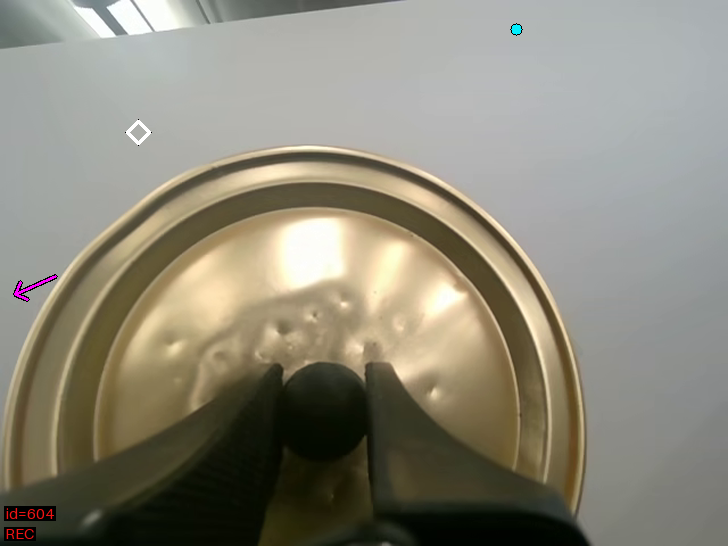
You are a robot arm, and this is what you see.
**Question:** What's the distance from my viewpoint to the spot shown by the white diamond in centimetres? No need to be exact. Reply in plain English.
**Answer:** That's 40 centimetres.

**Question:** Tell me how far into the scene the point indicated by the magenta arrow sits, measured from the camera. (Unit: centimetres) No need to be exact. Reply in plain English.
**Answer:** About 38 centimetres from the camera.

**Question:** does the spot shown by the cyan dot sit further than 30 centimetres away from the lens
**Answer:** Yes

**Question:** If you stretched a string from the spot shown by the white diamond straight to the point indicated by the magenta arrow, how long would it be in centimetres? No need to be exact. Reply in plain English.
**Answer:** Close to 18 centimetres.

